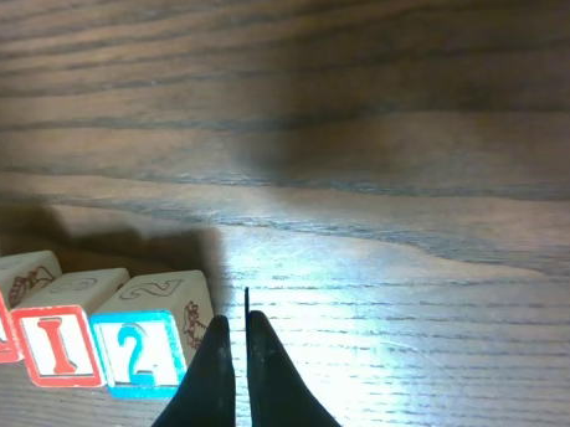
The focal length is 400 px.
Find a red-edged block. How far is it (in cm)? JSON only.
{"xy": [50, 317], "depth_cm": 12.8}
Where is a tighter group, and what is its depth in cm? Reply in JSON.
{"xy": [102, 328], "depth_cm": 12.4}
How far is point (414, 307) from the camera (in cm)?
12.8
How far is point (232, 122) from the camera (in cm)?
12.9
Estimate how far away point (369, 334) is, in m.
0.134
